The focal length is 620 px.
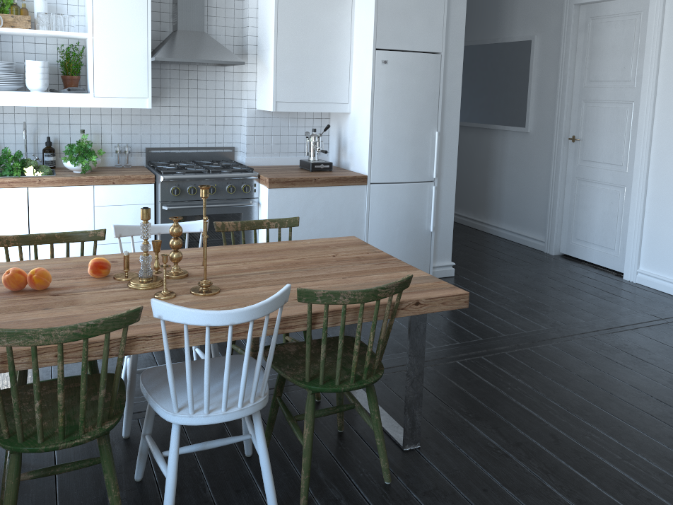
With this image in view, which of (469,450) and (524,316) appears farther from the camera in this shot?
(524,316)

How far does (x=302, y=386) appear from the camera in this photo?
2.33 m

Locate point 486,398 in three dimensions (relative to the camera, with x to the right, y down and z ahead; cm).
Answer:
(75, 72, 323)

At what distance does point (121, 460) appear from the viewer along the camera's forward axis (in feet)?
8.54

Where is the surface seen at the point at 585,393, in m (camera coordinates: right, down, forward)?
(1.28, 0.71, 3.32)

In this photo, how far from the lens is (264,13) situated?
4.52 m

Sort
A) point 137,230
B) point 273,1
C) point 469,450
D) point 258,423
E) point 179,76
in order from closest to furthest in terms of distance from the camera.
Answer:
point 258,423
point 469,450
point 137,230
point 273,1
point 179,76

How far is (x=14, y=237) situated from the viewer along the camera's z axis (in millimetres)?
2730

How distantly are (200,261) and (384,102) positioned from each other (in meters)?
2.26

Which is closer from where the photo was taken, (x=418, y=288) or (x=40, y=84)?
(x=418, y=288)

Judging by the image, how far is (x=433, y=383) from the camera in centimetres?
336

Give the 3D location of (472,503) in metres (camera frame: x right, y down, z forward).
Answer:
(0.50, 0.92, 2.44)

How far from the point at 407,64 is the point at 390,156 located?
2.30 feet

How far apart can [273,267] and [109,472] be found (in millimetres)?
1044

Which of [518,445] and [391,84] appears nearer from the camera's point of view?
[518,445]

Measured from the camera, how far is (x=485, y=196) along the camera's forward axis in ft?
22.7

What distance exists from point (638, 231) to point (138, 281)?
13.9ft

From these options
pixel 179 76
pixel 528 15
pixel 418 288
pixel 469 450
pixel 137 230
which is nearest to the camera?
pixel 418 288

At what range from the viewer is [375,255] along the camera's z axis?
303 centimetres

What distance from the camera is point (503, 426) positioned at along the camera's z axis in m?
2.99

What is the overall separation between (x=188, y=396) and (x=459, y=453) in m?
1.27

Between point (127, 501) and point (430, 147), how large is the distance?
3309mm

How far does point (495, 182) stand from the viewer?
675 cm
